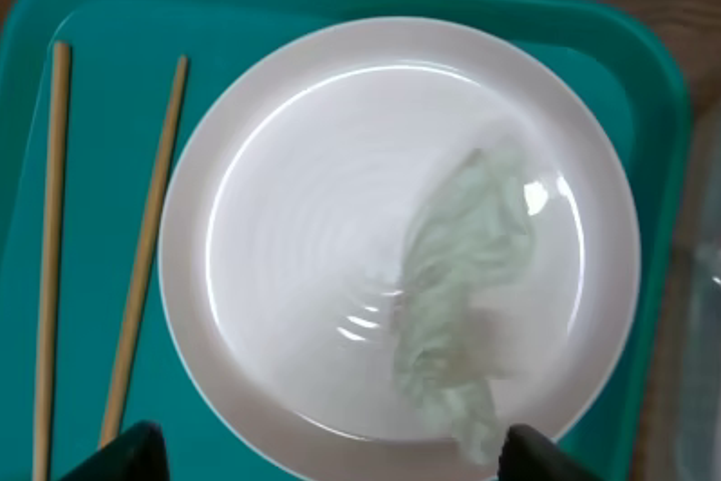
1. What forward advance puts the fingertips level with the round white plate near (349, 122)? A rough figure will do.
0.17 m
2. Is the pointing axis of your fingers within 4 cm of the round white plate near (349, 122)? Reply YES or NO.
YES
